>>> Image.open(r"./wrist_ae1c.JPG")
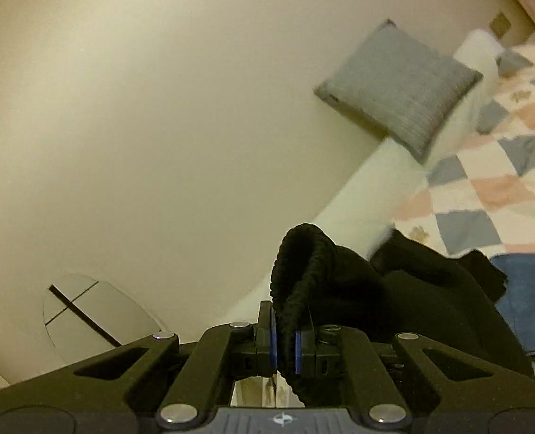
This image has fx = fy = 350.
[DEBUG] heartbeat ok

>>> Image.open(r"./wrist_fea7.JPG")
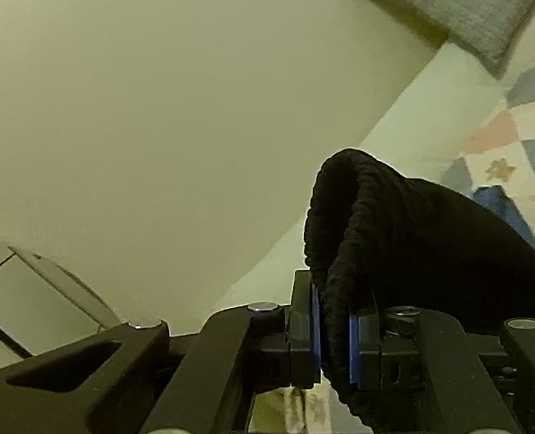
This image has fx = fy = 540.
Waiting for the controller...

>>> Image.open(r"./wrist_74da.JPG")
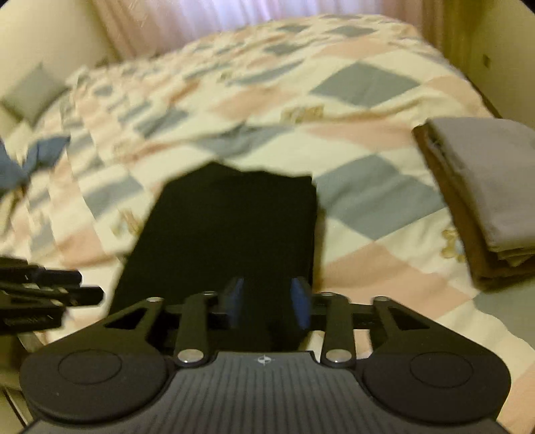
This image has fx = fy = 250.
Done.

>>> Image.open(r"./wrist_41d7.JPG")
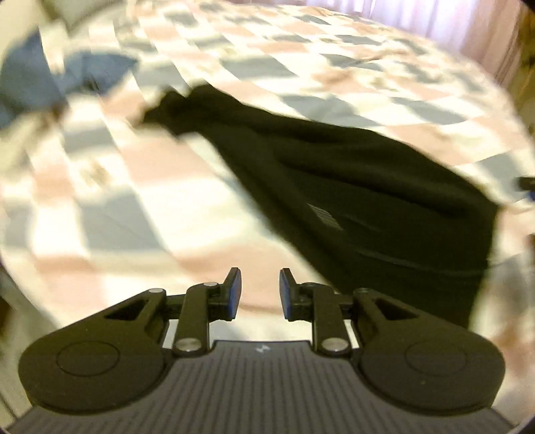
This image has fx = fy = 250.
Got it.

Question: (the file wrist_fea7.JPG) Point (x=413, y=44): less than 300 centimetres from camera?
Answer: yes

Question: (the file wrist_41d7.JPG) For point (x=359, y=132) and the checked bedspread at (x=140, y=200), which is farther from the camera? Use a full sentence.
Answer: Comparing point (x=359, y=132) with the checked bedspread at (x=140, y=200), the object at greater depth is point (x=359, y=132).

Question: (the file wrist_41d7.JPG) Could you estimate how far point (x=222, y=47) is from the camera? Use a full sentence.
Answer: The depth of point (x=222, y=47) is 58.5 centimetres.

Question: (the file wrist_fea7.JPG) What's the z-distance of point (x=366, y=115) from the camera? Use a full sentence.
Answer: Point (x=366, y=115) is at a depth of 123.3 centimetres.

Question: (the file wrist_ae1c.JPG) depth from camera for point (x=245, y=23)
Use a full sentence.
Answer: Looking through the camera, point (x=245, y=23) is about 106.9 centimetres away.

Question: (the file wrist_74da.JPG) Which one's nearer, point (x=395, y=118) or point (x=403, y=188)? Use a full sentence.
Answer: Looking at point (x=395, y=118) and point (x=403, y=188), what sits nearer the lens is point (x=403, y=188).

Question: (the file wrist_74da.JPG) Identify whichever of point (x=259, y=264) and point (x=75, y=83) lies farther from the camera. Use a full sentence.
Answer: Of point (x=259, y=264) and point (x=75, y=83), the one with the larger depth is point (x=75, y=83).

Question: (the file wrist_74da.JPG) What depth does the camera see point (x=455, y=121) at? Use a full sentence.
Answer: Point (x=455, y=121) has a depth from the camera of 23.8 centimetres.

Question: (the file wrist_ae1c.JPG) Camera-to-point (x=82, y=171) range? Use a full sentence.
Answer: The image puts point (x=82, y=171) at a depth of 104.2 centimetres.

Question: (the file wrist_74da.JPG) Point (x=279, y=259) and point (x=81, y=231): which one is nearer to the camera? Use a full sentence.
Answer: Of point (x=279, y=259) and point (x=81, y=231), the lower depth value goes to point (x=279, y=259).

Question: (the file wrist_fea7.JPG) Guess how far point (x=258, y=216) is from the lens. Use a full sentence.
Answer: The estimated depth of point (x=258, y=216) from the camera is 122.5 centimetres.

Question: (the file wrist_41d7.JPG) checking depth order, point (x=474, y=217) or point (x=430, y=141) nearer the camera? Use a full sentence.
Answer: Point (x=474, y=217) and point (x=430, y=141) differ in depth, and the closer of them is point (x=474, y=217).

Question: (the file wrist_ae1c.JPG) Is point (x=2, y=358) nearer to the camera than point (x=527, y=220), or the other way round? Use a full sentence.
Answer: Of the two, point (x=527, y=220) and point (x=2, y=358), the one nearest the camera is point (x=527, y=220).

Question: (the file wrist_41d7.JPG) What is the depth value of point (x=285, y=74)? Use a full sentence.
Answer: From where the picture was taken, point (x=285, y=74) is about 49.1 centimetres away.

